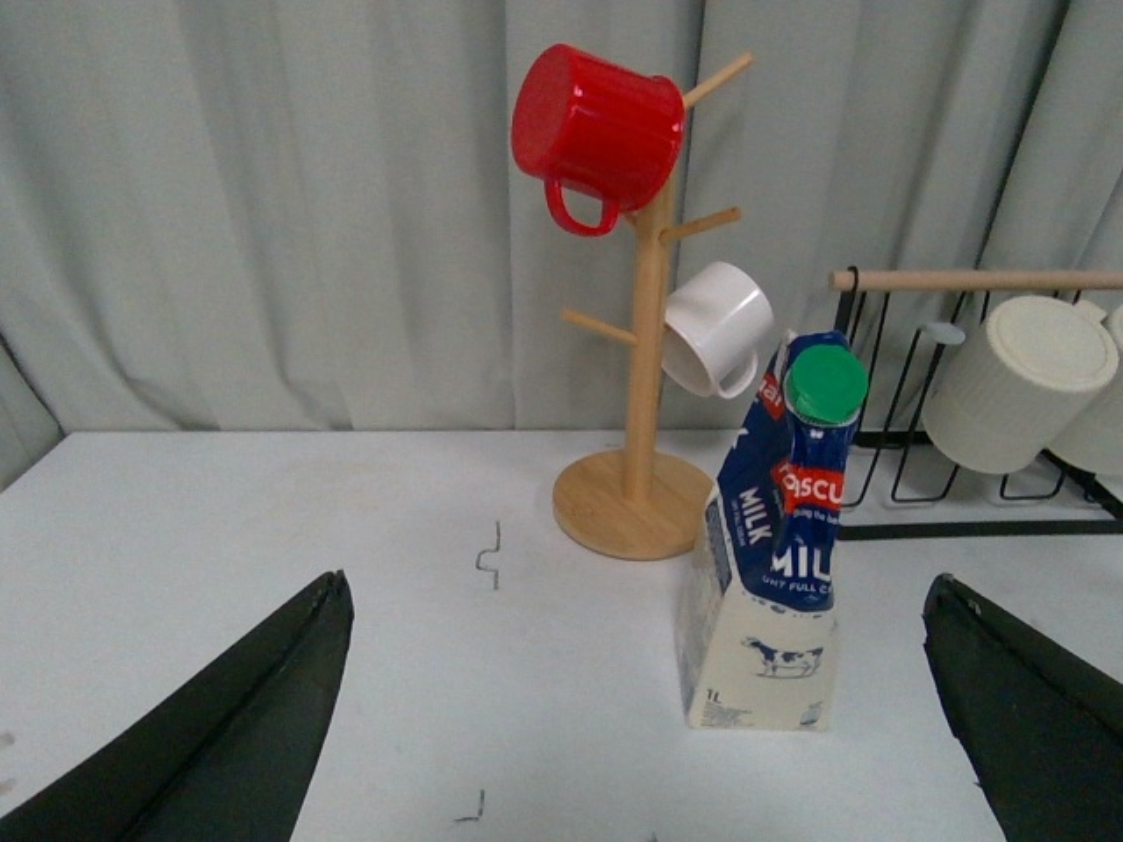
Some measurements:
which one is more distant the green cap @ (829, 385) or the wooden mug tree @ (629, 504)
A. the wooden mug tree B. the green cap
A

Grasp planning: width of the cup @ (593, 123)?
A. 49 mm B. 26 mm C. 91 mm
C

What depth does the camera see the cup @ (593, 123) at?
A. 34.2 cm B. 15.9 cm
A

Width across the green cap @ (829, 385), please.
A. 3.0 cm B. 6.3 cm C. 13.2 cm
A

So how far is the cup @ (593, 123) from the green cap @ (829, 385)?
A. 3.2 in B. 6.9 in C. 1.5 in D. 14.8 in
B

